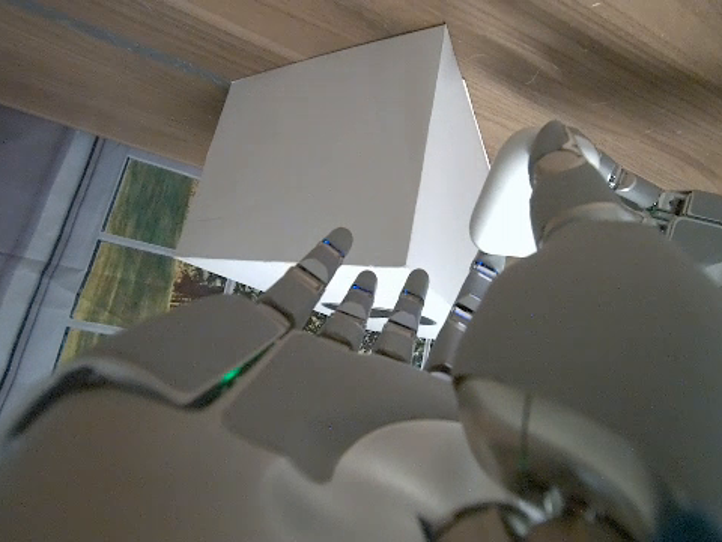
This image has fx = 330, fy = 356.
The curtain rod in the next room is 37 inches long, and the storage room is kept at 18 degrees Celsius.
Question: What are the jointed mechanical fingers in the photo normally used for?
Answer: Gripping and handling objects.

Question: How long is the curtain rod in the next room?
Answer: The curtain rod in the next room is 37 inches long.

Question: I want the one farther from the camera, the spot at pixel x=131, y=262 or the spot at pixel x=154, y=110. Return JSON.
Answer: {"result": "spot at pixel x=131, y=262"}

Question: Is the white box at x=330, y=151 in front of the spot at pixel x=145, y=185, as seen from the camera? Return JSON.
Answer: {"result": true}

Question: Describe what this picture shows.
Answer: A grey robotic hand with jointed fingers reaches toward a plain white box beside a wood-grain surface, with window panes visible at the left.

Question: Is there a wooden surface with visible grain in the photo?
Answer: Yes, there is.

